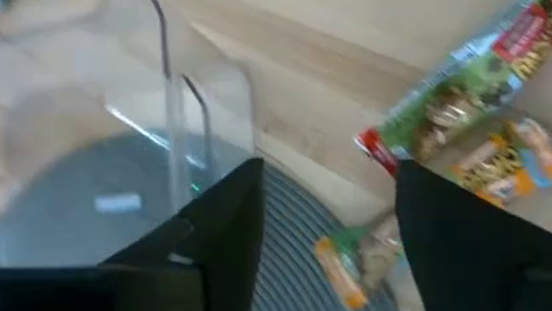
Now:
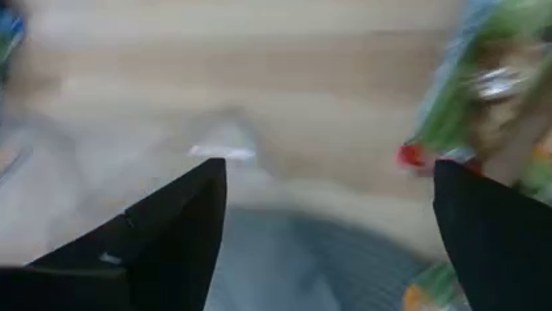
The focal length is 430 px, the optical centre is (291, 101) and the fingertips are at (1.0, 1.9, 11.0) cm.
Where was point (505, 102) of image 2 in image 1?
[445, 130]
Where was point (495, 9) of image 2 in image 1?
[464, 69]
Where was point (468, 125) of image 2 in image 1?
[416, 136]
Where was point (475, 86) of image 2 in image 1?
[431, 112]
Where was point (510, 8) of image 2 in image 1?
[472, 72]
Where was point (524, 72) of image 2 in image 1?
[465, 115]
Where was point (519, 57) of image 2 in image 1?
[466, 105]
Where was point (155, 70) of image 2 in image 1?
[192, 9]
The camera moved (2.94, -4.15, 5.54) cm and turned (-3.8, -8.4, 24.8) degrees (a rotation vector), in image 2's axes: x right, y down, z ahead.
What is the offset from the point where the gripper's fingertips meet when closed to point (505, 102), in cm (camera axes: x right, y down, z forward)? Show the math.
Match in image 1: (445, 130)
Lens distortion: small
Corrected for the turn = (445, 130) rotated by (3.8, 8.4, -24.8) degrees = (511, 17)
Shift in y = 17 - 102 = -85 px
Pixels from centre = 17 - 101 = -84 px
Depth = (focal length · move down - pixels from centre · move ahead) / shift = (430 · (-4.15) - (-84) · 5.54) / (-85) = (-1784.5 - (-465.36)) / (-85) = -1319.14 / (-85) = 15.5 cm
Right of the camera = (x - centre x) · depth / focal length = (505 - 291) · 15.5 / 430 = 7.7 cm
Down from the camera = (y - centre y) · depth / focal length = (102 - 101) · 15.5 / 430 = 0.0 cm
Offset = (right, down, depth) - fingertips = (7.7, 0.0, 15.5) - (1.0, 1.9, 11.0) = (6.7, -1.9, 4.5) cm
Between the fingers? no
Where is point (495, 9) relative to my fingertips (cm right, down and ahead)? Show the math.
Match in image 1: (464, 69)
Lens distortion: small
Corrected for the turn = (464, 69) rotated by (3.8, 8.4, -24.8) degrees = (504, -52)
Shift in y = -52 - 9 = -61 px
Pixels from centre = -52 - 101 = -153 px
Depth = (focal length · move down - pixels from centre · move ahead) / shift = (430 · (-4.15) - (-153) · 5.54) / (-61) = (-1784.5 - (-847.62)) / (-61) = -936.88 / (-61) = 15.4 cm
Right of the camera = (x - centre x) · depth / focal length = (495 - 291) · 15.4 / 430 = 7.3 cm
Down from the camera = (y - centre y) · depth / focal length = (9 - 101) · 15.4 / 430 = -3.3 cm
Offset = (right, down, depth) - fingertips = (7.3, -3.3, 15.4) - (1.0, 1.9, 11.0) = (6.3, -5.2, 4.4) cm
Between the fingers? no
